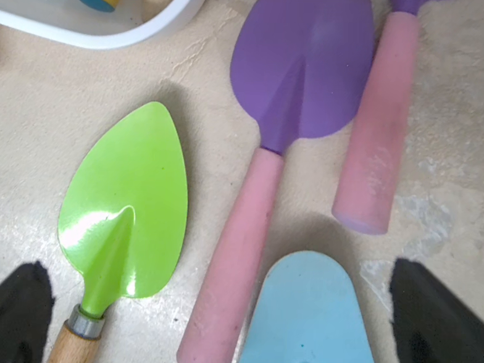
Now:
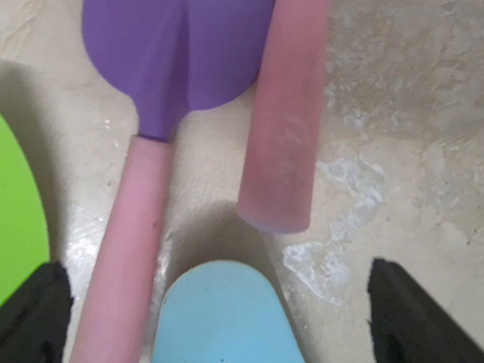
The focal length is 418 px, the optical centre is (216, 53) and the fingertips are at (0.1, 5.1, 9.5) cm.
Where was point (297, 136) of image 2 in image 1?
[383, 161]
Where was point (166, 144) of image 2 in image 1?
[281, 157]
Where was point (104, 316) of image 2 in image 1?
[226, 271]
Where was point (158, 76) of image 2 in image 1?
[280, 108]
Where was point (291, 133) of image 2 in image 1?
[379, 158]
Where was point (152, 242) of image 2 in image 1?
[264, 227]
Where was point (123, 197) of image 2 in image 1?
[245, 190]
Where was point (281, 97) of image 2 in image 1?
[373, 132]
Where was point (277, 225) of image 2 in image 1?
[364, 223]
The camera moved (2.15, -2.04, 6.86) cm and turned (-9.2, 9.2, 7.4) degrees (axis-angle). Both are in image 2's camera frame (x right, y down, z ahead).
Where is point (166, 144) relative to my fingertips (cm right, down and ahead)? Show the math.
In image 1: (281, 157)
Lens distortion: small
With the camera's turn undone = (281, 157) rotated by (9.2, -9.2, -7.4) degrees = (221, 82)
Parallax in y = 82 - 144 = -62 px
Pixels from centre = 82 - 53 = 29 px
Depth = (focal length × move down - pixels from centre × move ahead) / parallax = (418 × (-2.04) - 29 × 6.86) / (-62) = (-852.72 - 198.94) / (-62) = -1051.66 / (-62) = 17.0 cm
Right of the camera ≈ -2.0 cm
Down from the camera ≈ 3.4 cm
From the fingertips = (right, down, depth) - fingertips = (-2.0, 3.4, 17.0) - (0.1, 5.1, 9.5) = (-2.1, -1.7, 7.5) cm
Between the fingers? no
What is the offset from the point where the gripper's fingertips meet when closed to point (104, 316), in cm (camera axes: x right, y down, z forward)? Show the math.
In image 1: (226, 271)
Lens distortion: small
With the camera's turn undone = (226, 271) rotated by (9.2, -9.2, -7.4) degrees = (182, 194)
Parallax in y = 194 - 316 = -122 px
Pixels from centre = 194 - 53 = 141 px
Depth = (focal length × move down - pixels from centre × move ahead) / parallax = (418 × (-2.04) - 141 × 6.86) / (-122) = (-852.72 - 967.26) / (-122) = -1819.98 / (-122) = 14.9 cm
Right of the camera ≈ -4.0 cm
Down from the camera ≈ 8.7 cm
From the fingertips = (right, down, depth) - fingertips = (-4.0, 8.7, 14.9) - (0.1, 5.1, 9.5) = (-4.1, 3.6, 5.4) cm
Between the fingers? no
